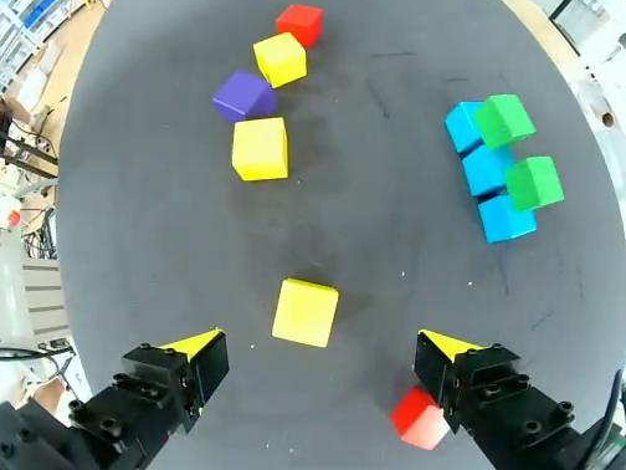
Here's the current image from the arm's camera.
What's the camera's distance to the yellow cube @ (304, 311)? Around 13.0 cm.
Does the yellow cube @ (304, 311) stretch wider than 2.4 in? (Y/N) N.
